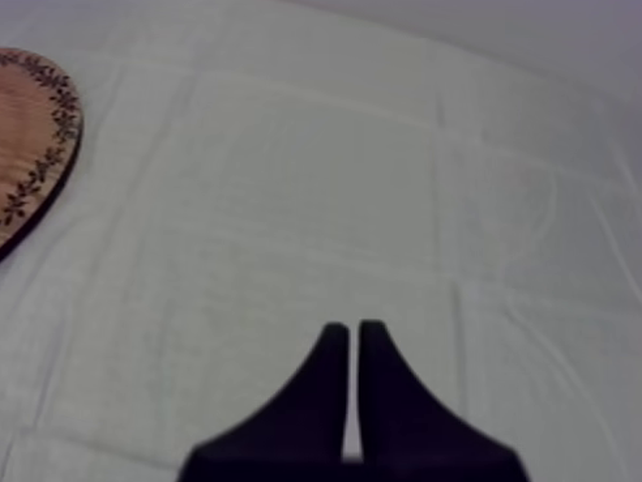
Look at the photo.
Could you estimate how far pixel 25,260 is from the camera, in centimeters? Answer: about 29.4 centimeters
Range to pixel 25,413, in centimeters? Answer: about 23.2 centimeters
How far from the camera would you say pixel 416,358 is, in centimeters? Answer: about 30.1 centimeters
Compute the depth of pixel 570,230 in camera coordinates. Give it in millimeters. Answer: about 406 millimeters
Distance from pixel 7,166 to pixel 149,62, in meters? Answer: about 0.180 meters
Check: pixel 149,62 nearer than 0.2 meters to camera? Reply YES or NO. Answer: NO
